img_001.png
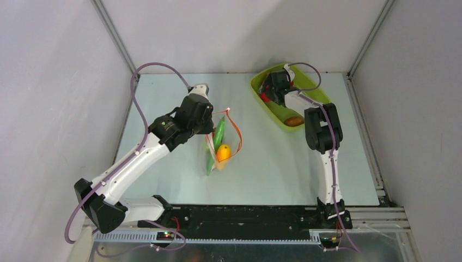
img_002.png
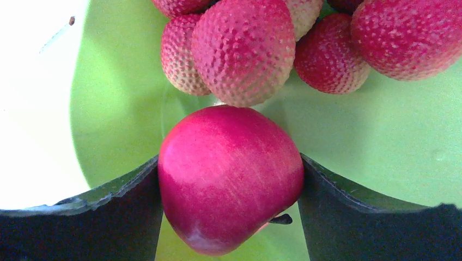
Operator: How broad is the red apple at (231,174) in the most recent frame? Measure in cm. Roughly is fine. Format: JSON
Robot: {"value_cm": 7}
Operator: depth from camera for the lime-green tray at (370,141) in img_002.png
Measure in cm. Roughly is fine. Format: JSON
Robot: {"value_cm": 13}
